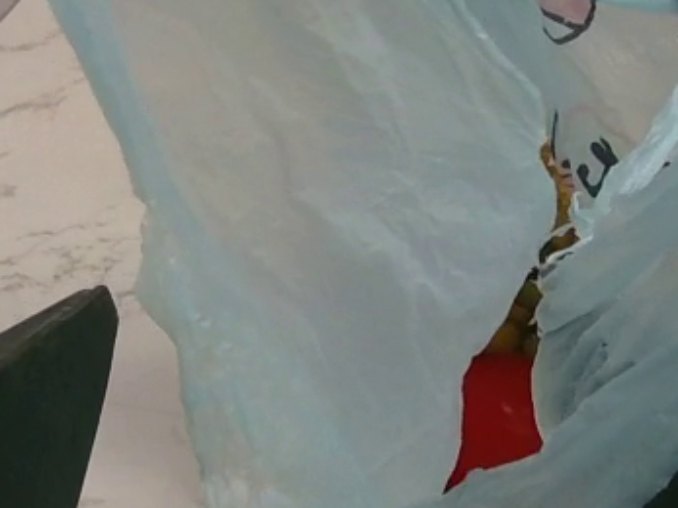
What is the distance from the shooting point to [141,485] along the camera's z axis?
41.4 cm

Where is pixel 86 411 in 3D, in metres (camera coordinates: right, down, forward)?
(-0.044, 0.027, 0.135)

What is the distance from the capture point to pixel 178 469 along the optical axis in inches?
16.48

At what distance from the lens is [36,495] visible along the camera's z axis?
0.114 m

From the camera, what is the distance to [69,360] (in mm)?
125

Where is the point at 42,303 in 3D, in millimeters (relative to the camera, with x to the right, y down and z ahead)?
(-193, 32, 499)

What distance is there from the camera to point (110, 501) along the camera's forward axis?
0.409 metres

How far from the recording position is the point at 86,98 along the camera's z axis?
0.639 metres

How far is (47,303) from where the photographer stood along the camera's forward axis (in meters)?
0.499

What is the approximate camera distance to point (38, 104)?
25.18 inches

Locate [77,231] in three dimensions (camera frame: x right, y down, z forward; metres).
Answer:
(-0.184, -0.016, 0.539)

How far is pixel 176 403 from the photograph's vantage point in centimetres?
44.5
